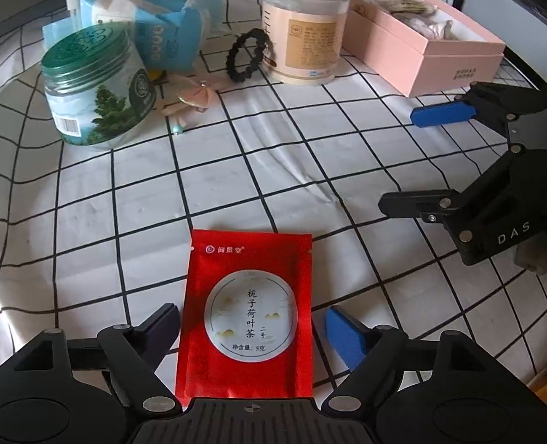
### For this photo, is the surface at column 233, row 312 or the surface at column 462, row 383 closer to the camera?
the surface at column 462, row 383

### For this photo, is the surface at column 280, row 144 or the surface at column 296, row 210 closer to the camera?
the surface at column 296, row 210

### For this photo, is the surface at column 340, row 296 or the surface at column 22, row 101 closer to the camera?
the surface at column 340, row 296

### How far off is the surface at column 492, row 159 from whoever took this picture?
23.1 cm

### Estimate, in the real 3D scene, the distance from the surface at column 340, row 296 to the surface at column 22, row 101.
31.5 cm

### Quick check: how far is the surface at column 233, row 312 from the surface at column 462, row 383?
10.3 cm

### What is the distance between the surface at column 280, row 144 and the surface at column 296, row 210, measured point to point?
5.6 cm

